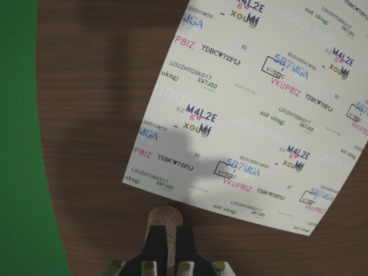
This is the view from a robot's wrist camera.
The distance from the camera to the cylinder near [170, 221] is 206 millimetres.
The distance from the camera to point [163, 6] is 171 millimetres.
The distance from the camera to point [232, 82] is 191 millimetres.
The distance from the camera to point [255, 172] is 217 millimetres.
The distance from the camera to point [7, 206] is 1066 millimetres.
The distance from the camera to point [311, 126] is 203 millimetres.
